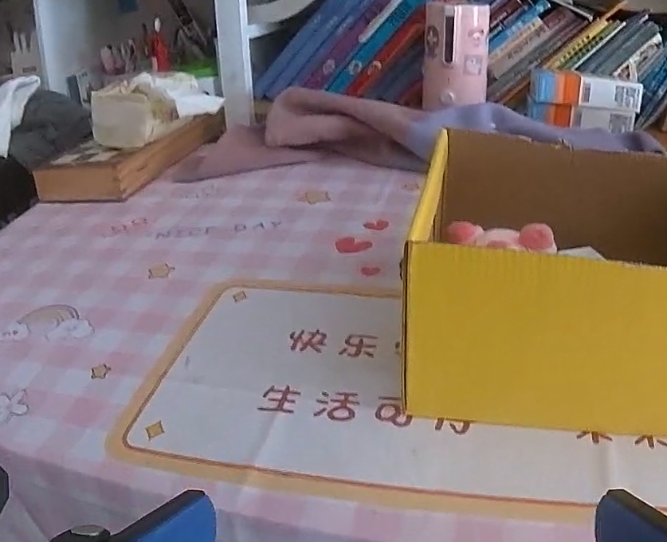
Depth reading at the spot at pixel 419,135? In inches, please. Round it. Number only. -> 27
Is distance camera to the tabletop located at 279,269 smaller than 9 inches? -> no
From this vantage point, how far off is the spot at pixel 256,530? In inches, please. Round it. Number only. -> 12
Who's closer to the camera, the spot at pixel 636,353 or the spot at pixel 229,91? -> spot at pixel 636,353
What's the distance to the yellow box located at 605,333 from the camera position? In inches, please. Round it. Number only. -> 12
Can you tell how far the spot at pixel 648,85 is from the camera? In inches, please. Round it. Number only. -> 29
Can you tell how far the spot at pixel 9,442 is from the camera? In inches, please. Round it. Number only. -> 14
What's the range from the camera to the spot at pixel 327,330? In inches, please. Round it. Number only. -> 17
